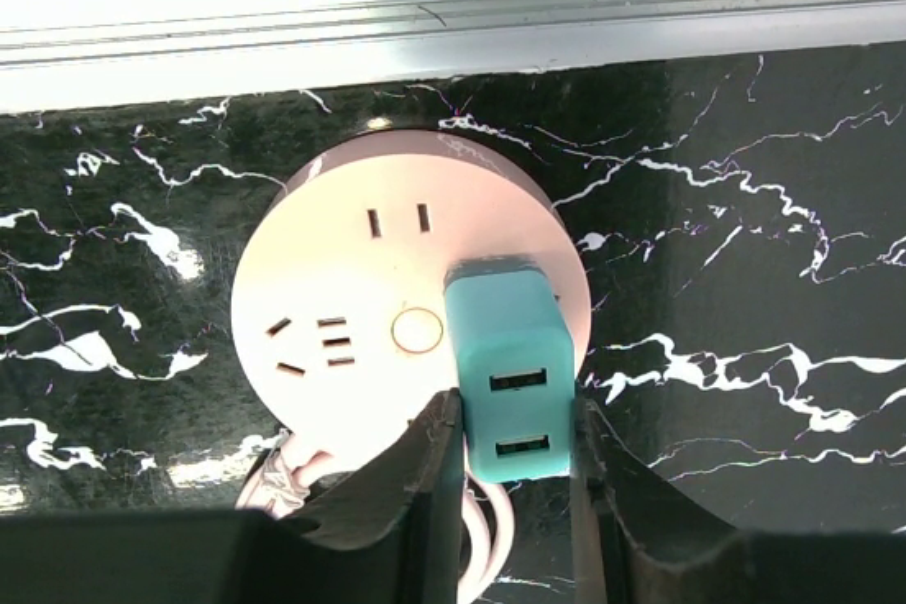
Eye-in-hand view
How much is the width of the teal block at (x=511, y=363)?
2.6 cm

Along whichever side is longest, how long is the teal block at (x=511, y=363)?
5.9 cm

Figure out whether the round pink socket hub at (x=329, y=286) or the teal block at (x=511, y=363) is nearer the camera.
the teal block

